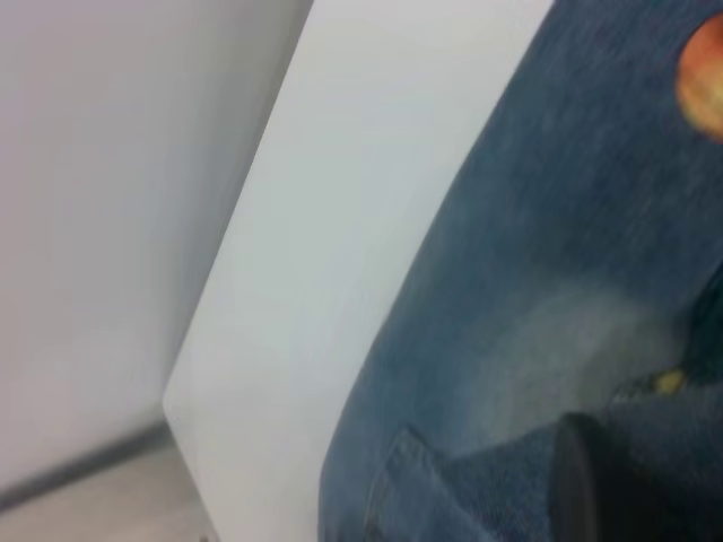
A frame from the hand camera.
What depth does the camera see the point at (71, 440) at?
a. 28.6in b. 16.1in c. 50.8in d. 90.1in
a. 28.6in
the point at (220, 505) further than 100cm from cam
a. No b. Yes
a. No
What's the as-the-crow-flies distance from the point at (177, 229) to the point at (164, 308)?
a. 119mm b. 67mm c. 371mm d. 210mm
a. 119mm
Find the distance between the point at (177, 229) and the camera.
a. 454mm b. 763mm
a. 454mm
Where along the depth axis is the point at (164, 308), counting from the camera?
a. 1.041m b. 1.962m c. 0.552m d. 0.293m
c. 0.552m
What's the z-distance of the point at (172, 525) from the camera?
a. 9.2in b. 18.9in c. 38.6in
c. 38.6in
